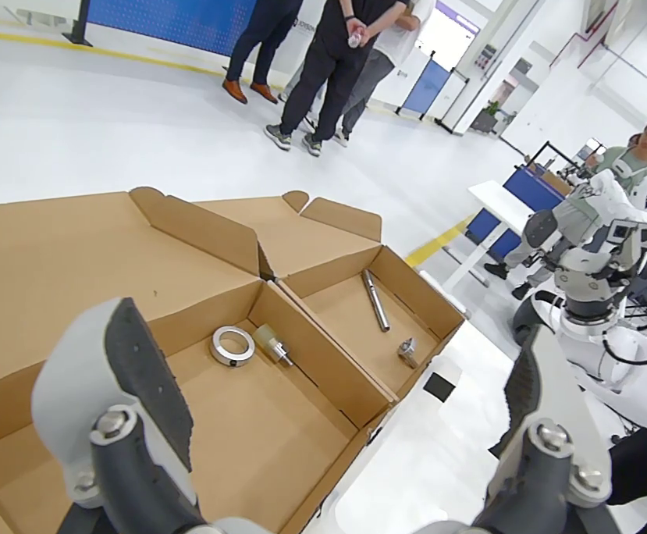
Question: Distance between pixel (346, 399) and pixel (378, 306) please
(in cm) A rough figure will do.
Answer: 24 centimetres.

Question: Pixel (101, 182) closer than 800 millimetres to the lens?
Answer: No.

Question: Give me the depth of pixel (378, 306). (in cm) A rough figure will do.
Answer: 65 centimetres.

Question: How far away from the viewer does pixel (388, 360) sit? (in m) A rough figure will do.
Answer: 0.56 metres.

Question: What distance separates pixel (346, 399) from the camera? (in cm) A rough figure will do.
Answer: 43 centimetres.

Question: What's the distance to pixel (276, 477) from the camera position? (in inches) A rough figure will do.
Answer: 13 inches.

